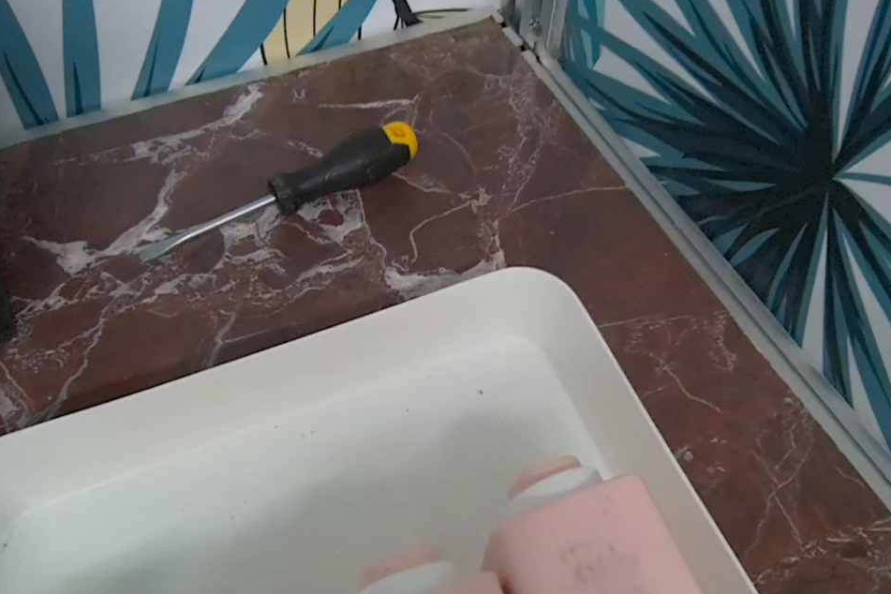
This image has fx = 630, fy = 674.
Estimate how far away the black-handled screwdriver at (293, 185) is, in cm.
34.6
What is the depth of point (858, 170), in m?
0.314
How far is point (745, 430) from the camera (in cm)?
30.2
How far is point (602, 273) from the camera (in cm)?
34.7
